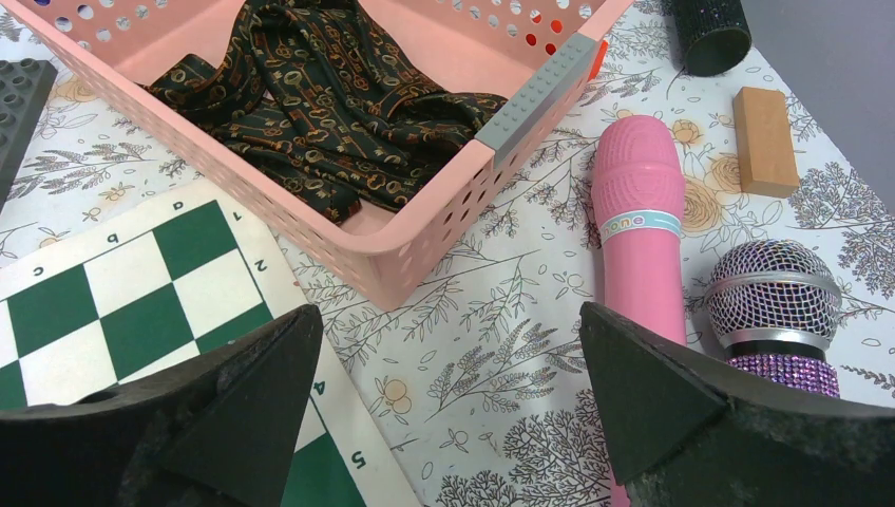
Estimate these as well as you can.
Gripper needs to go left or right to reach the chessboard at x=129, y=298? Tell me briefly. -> Relative to the end effector, the chessboard at x=129, y=298 falls on the left.
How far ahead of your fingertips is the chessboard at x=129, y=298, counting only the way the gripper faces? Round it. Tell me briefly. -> To be level with the chessboard at x=129, y=298, the gripper must still advance 5 centimetres.
